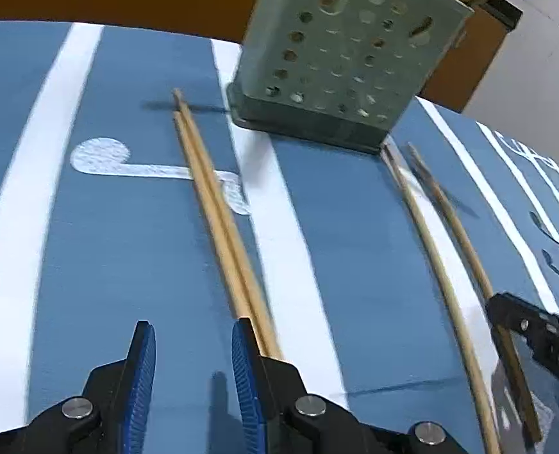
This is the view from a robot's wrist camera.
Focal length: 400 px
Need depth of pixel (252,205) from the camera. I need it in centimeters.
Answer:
22.2cm
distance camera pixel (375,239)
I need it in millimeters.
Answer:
247mm
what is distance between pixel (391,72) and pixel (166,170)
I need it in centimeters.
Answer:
17.0cm
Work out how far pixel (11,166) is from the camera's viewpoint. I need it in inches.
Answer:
6.8in
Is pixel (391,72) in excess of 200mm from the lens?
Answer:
Yep
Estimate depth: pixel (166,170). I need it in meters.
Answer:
0.215m
